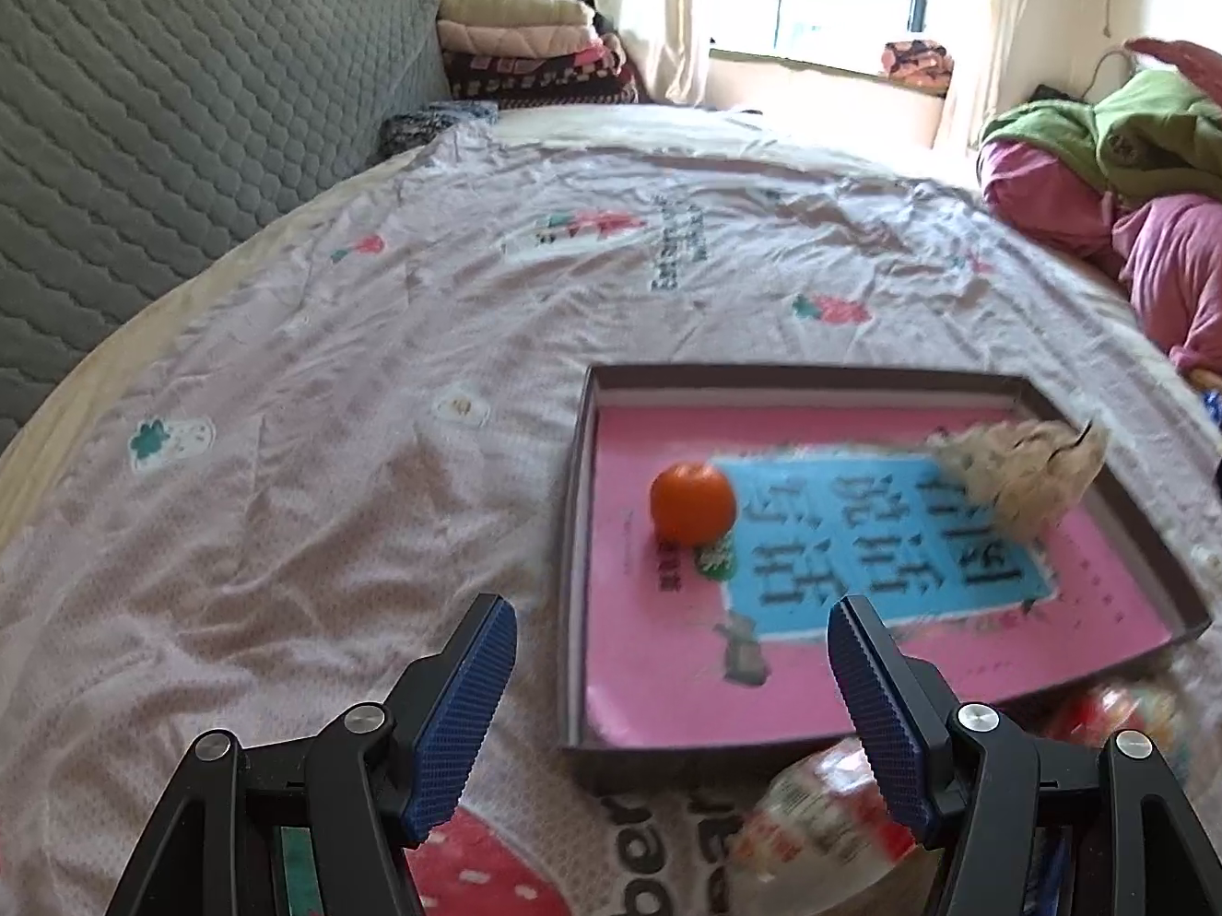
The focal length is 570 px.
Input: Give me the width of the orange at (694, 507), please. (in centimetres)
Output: about 3.8 cm
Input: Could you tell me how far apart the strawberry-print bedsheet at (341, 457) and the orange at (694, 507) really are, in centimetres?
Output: about 19.2 cm
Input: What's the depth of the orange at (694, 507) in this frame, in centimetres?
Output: about 24.3 cm
